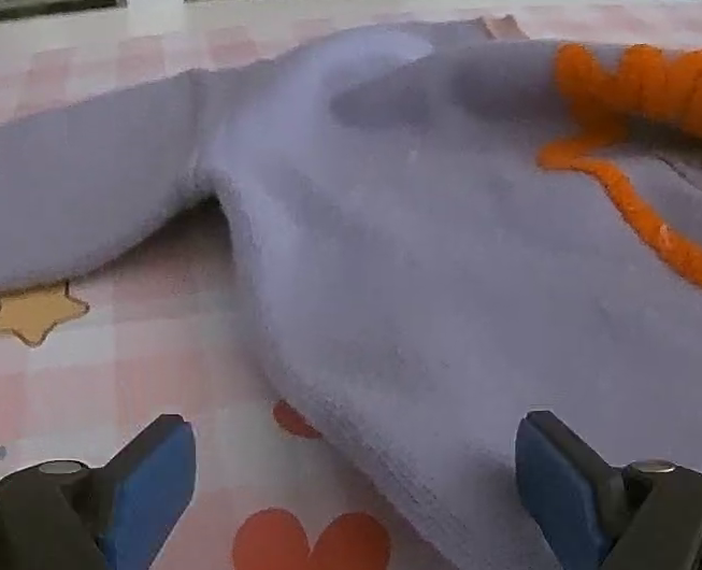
Query: Give me the depth of the spot at pixel (x=597, y=480). (in inches) Tell me briefly.
Result: I'd say 4.1 inches.
Query: From where this photo was taken, how far away is the spot at pixel (x=144, y=207) in inches? Tell me briefly.
Result: Close to 10.1 inches.
Query: How far off is the spot at pixel (x=283, y=506) from whoever took this picture in inches? Tell me briefly.
Result: 7.1 inches, roughly.
Query: depth of the spot at pixel (x=487, y=538)
(in inches) Tell me briefly.
Result: Somewhere near 5.9 inches.
Query: Kindly provide the distance between the spot at pixel (x=165, y=285) and the spot at pixel (x=597, y=480). (in inches) Tell me briefly.
Result: About 6.8 inches.
Query: How much is the distance from the spot at pixel (x=487, y=538) to the spot at pixel (x=56, y=388) in inches? Tell me briefly.
Result: I get 4.9 inches.
Query: From where this photo was taken, how far away is the spot at pixel (x=56, y=388) in inches? Tell me briefly.
Result: That's 8.3 inches.
